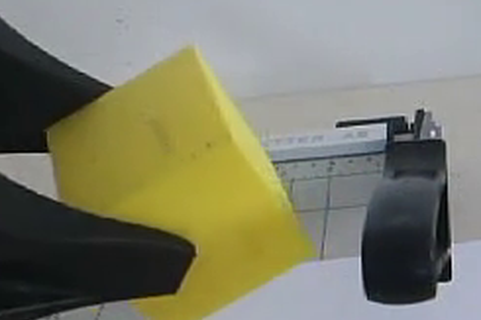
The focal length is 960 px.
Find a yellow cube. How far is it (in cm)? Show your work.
Location: (163, 152)
Opposite edges: (114, 89), (233, 299)
Apparent span = sqrt((233 - 114)**2 + (299 - 89)**2) = 241 px
Real span ~ 7.6 cm
Distance = focal length * real span / apparent span = 960 * 7.6 / 241 = 30.3 cm
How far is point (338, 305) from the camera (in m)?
0.415
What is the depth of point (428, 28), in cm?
63.7
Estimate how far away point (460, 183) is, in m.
0.549
